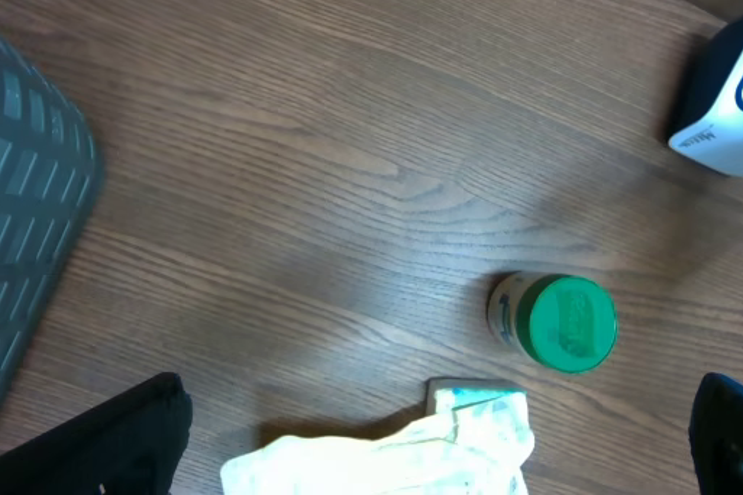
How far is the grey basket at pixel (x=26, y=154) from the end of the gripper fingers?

Looks like 23.7 cm.

